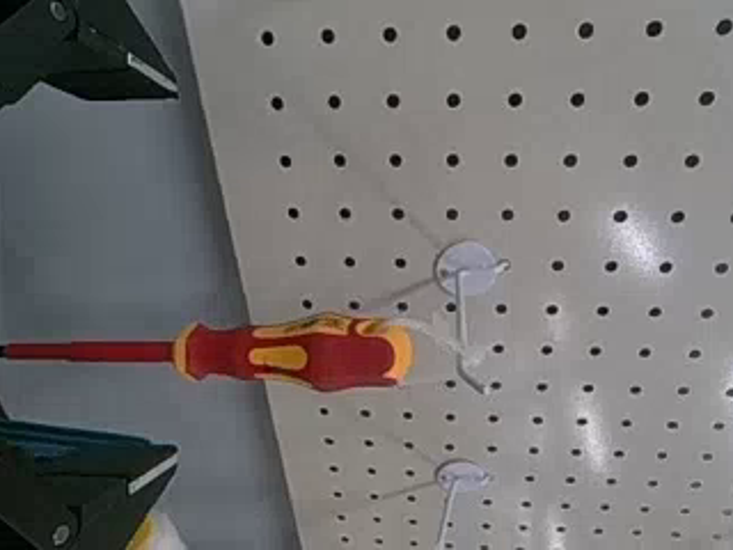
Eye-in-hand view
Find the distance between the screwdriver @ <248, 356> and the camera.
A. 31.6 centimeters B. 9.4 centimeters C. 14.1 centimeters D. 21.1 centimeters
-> D
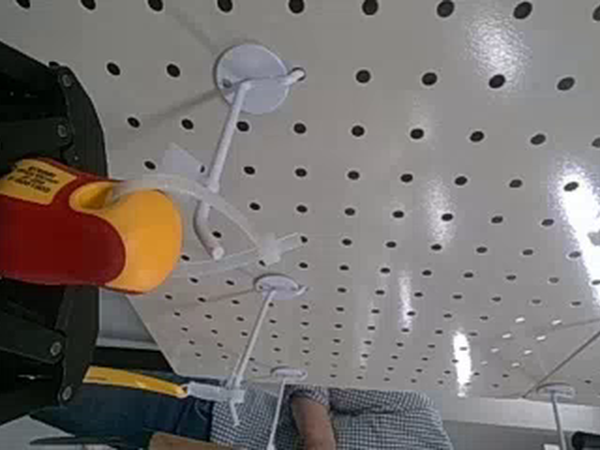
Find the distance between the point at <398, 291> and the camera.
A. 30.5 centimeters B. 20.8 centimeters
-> A
